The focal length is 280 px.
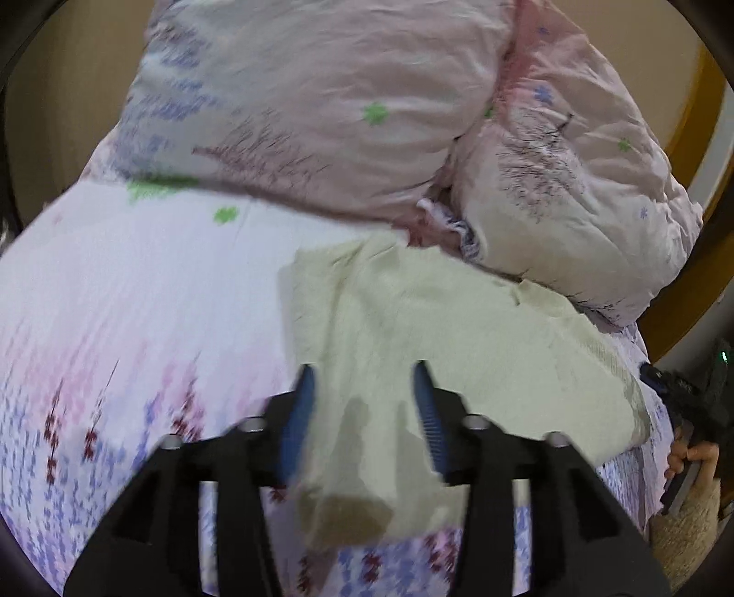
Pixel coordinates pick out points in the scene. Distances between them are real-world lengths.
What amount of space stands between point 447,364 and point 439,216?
17.5 cm

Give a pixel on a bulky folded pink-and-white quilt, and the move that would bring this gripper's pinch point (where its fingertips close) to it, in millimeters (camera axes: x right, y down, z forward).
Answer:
(345, 101), offset (-17, -204, 69)

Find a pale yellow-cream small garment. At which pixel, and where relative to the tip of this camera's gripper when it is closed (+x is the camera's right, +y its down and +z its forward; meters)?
[436, 348], offset (0.054, 0.003, 0.080)

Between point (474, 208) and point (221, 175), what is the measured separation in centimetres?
27.6

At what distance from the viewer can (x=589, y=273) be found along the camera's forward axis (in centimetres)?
29.8

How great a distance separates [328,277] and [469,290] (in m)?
0.152

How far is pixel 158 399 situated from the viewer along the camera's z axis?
0.120 m

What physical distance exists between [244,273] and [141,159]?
0.679 ft

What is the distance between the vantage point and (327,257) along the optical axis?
0.766 ft

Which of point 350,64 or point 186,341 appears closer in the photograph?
point 186,341

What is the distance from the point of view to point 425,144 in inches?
9.82

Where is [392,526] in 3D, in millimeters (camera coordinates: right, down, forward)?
(14, 119, 113)

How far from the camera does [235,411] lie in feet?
0.447

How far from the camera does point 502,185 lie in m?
0.268

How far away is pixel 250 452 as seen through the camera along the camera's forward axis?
2.64 inches

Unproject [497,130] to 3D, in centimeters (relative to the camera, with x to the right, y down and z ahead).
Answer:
(14.8, -19.0, 25.3)

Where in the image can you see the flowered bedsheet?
[114,321]

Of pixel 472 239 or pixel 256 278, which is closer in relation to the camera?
pixel 256 278

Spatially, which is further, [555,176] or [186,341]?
[555,176]

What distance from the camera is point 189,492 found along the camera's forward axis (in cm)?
5.4
